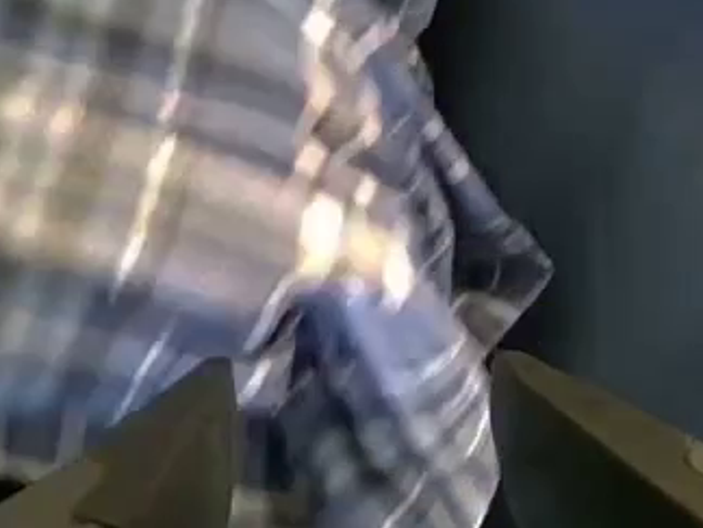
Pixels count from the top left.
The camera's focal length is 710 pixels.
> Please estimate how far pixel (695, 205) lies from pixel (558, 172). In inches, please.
2.1 inches
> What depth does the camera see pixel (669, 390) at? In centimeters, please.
25.8 centimeters
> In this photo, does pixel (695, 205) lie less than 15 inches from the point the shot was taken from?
Yes
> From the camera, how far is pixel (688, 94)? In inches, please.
10.6 inches
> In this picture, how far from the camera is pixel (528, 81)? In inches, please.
11.9 inches
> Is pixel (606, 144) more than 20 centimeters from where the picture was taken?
Yes
